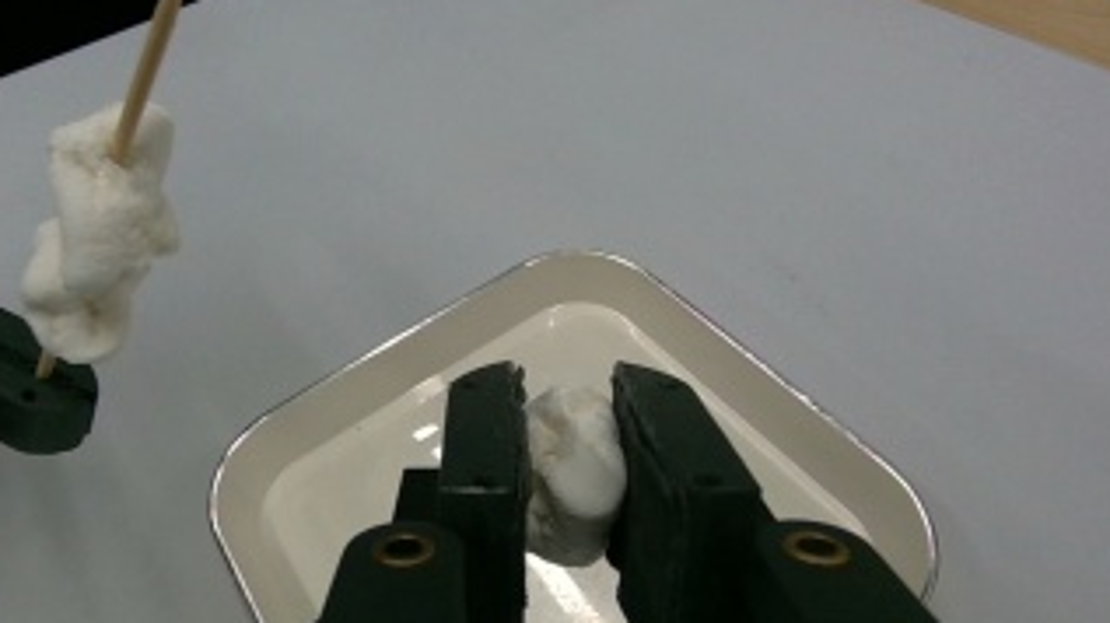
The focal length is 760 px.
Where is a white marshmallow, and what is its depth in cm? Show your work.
Location: (569, 414)
Edge pixels: (576, 390), (576, 565)
Span in pixels = 565 - 390 = 175 px
True span ~ 2.2 cm
Distance from the camera = focal length * true span / span in pixels = 760 * 2.2 / 175 = 9.6 cm
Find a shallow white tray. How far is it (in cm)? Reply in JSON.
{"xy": [576, 313], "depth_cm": 25.8}
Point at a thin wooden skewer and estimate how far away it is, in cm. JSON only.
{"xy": [127, 124], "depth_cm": 12.0}
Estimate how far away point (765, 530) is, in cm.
7.2
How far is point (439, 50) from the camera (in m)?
0.38
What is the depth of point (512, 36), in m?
0.38
